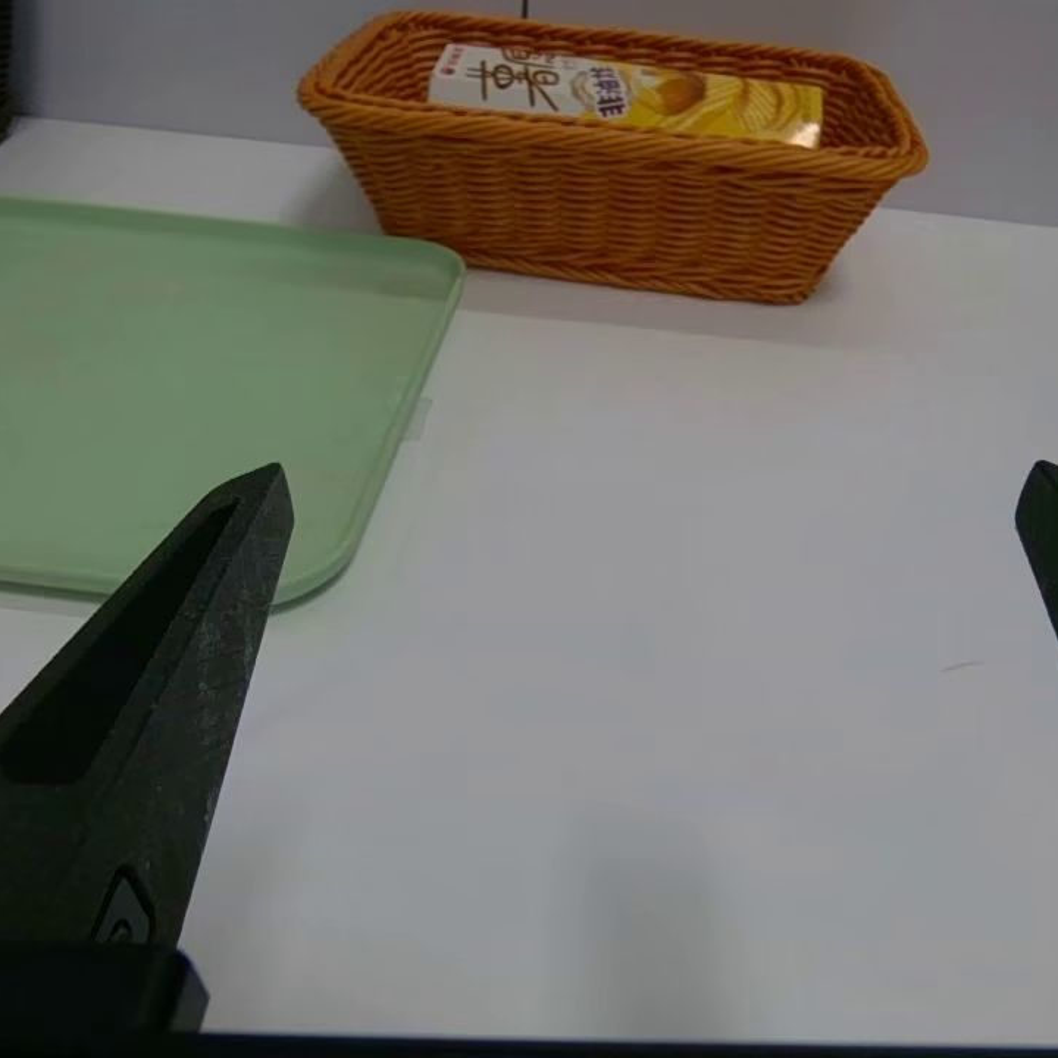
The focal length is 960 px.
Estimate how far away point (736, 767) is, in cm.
26.7
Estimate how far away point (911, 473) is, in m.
0.385
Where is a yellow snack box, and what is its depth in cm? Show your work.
Pixel: (492, 78)
Endpoints: (434, 70), (821, 118)
Size in pixels = √((821 - 434)² + (118 - 70)²) = 390 px
Actual size ≈ 20.6 cm
Depth = focal length × actual size / size in pixels = 960 × 20.6 / 390 = 50.7 cm
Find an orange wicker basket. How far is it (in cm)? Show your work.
Pixel: (557, 196)
Endpoints: (328, 129), (891, 186)
Size in pixels = √((891 - 328)² + (186 - 129)²) = 566 px
Actual size ≈ 25.7 cm
Depth = focal length × actual size / size in pixels = 960 × 25.7 / 566 = 43.6 cm
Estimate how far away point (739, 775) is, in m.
0.266
